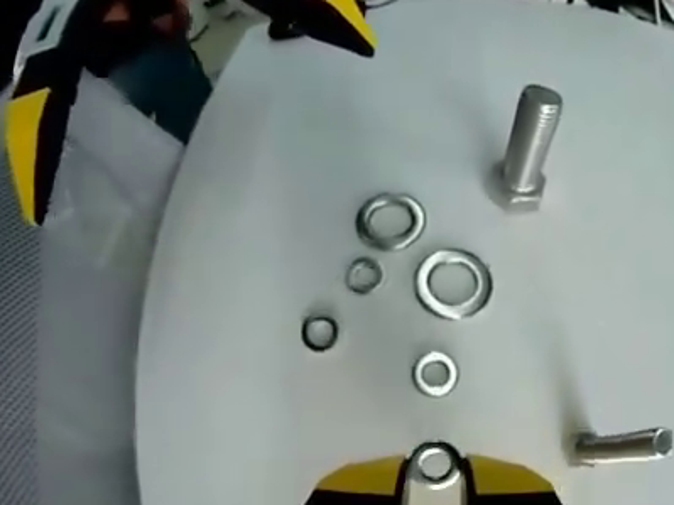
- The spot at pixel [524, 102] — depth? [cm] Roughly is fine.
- 13 centimeters.
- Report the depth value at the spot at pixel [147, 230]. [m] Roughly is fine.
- 0.23 meters.
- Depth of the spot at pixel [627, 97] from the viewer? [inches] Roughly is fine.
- 8 inches.
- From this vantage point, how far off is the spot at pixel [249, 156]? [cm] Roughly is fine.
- 24 centimeters.
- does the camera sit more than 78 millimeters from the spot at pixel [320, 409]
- Yes.
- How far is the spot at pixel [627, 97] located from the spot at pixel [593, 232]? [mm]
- 179 millimeters.
